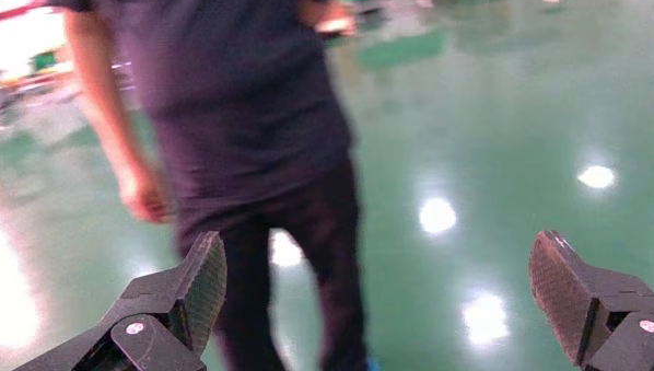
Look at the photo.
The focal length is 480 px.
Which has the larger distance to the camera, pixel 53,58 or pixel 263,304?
pixel 53,58
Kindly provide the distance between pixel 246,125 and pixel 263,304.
45.4 cm
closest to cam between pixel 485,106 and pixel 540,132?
pixel 540,132
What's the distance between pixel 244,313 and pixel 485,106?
293.8 cm
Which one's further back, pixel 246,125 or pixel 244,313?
pixel 244,313
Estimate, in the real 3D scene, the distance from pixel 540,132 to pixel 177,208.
265.2 cm
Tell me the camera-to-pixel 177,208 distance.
101.5 cm
